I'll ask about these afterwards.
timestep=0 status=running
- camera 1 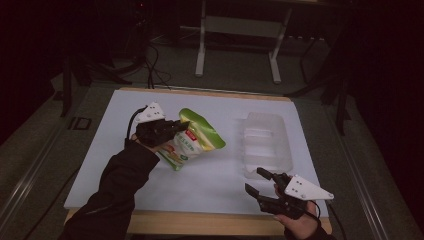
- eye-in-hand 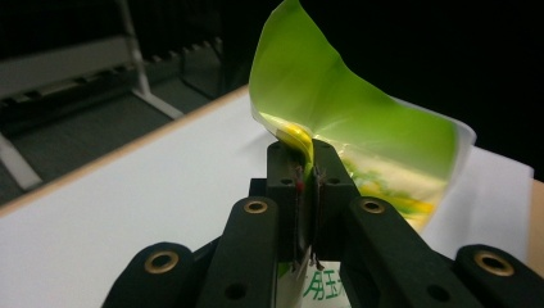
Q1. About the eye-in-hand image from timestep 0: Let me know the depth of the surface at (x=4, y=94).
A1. 51.9 inches.

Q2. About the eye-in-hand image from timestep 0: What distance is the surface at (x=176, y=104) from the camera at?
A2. 71.0 inches.

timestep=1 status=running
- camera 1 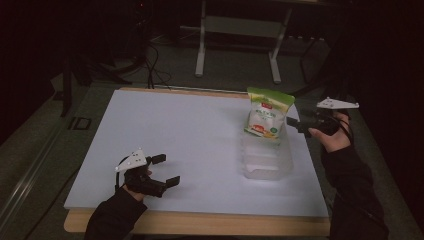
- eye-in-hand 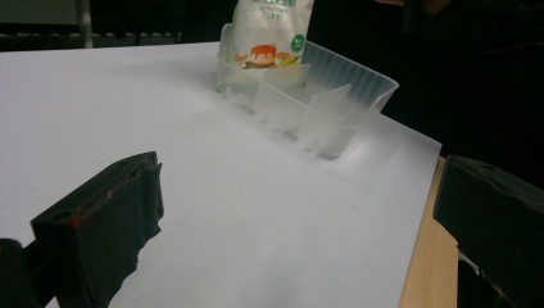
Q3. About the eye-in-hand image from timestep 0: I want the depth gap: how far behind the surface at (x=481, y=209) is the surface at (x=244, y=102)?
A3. 7.7 inches.

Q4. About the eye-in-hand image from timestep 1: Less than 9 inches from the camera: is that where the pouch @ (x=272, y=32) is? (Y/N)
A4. N.

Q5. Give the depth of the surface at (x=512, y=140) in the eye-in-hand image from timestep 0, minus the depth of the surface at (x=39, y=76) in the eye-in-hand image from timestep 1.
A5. 10.7 inches.

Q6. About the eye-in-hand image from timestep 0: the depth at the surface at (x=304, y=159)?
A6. 3.8 inches.

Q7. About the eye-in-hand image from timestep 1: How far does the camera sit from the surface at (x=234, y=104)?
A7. 15.7 inches.

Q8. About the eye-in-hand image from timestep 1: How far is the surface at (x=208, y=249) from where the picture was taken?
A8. 8.0 inches.

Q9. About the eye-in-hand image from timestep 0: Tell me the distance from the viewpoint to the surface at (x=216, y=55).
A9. 97.3 inches.

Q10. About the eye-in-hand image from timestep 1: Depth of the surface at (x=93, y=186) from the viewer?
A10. 2.6 inches.

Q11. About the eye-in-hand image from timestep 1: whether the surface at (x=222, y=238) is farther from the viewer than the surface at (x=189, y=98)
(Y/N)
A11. N.

